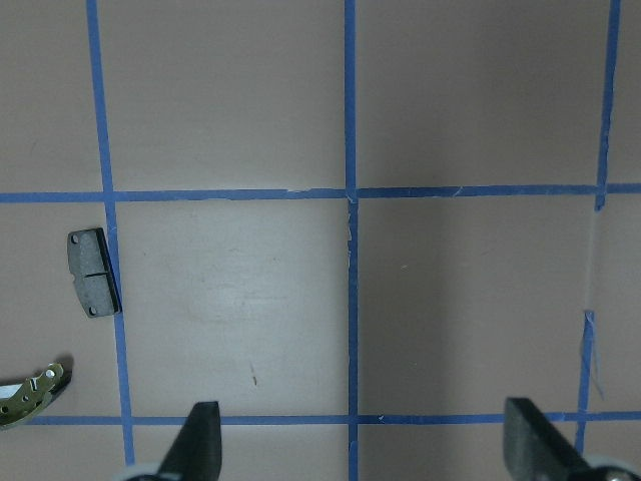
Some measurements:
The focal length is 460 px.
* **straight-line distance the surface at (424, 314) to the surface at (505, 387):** 12 centimetres
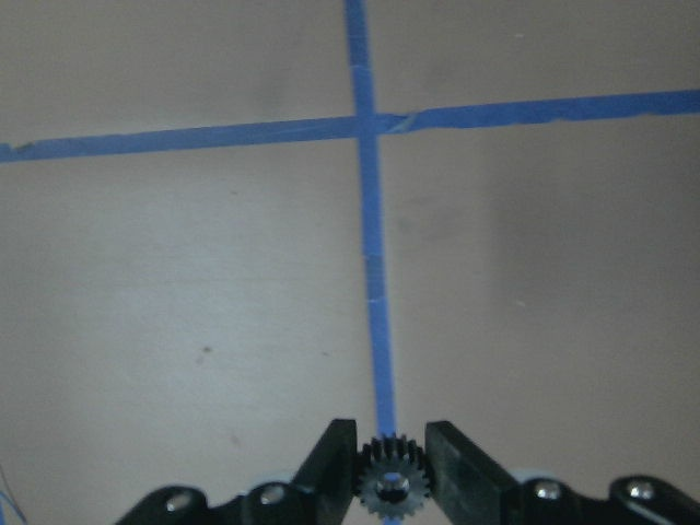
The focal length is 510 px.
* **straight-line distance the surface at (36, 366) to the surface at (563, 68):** 32 centimetres
